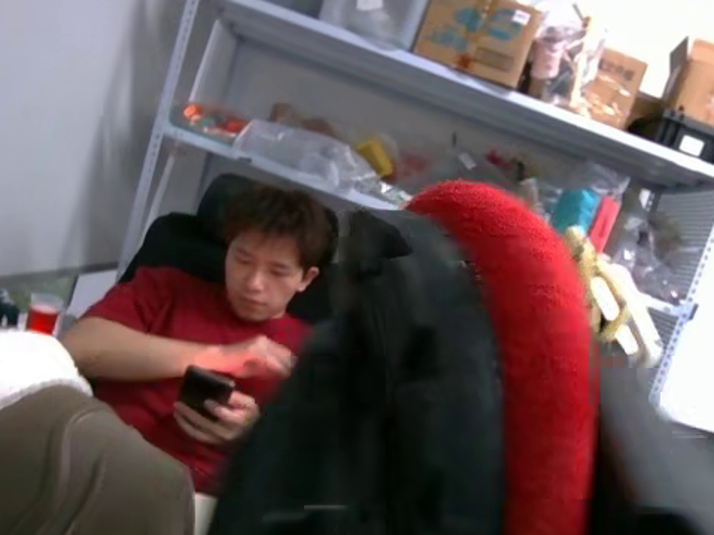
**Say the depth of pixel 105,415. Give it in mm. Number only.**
215

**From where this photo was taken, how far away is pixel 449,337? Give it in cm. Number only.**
6.2

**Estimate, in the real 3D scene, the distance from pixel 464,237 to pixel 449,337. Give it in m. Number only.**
0.014

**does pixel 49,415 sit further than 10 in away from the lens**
Nope

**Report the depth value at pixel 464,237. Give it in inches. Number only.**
2.7

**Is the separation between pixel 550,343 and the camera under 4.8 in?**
Yep

